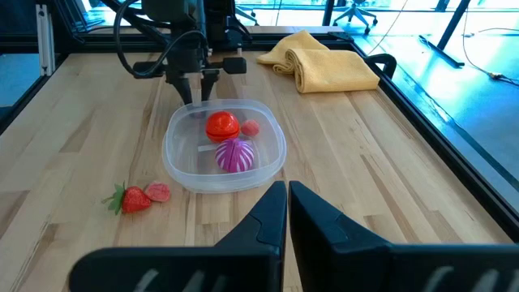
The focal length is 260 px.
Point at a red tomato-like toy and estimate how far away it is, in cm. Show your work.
Position in the image: (222, 126)
Endpoints: (206, 126), (239, 126)
Span in the image = 239 − 206 = 33 px
Actual span ≈ 5.3 cm
Distance = focal length × actual span ÷ span in the image = 260 × 5.3 ÷ 33 = 41.8 cm
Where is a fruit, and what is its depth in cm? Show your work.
Position in the image: (157, 193)
Endpoints: (145, 191), (169, 191)
Span in the image = 169 − 145 = 24 px
Actual span ≈ 3.2 cm
Distance = focal length × actual span ÷ span in the image = 260 × 3.2 ÷ 24 = 34.7 cm
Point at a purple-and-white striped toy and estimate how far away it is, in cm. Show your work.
Position in the image: (235, 153)
Endpoints: (216, 155), (253, 155)
Span in the image = 253 − 216 = 37 px
Actual span ≈ 5.6 cm
Distance = focal length × actual span ÷ span in the image = 260 × 5.6 ÷ 37 = 39.4 cm
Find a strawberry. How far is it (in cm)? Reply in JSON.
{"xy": [128, 198], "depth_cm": 33.1}
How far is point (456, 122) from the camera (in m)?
2.136
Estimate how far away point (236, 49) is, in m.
0.697
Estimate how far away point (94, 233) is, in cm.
31.6
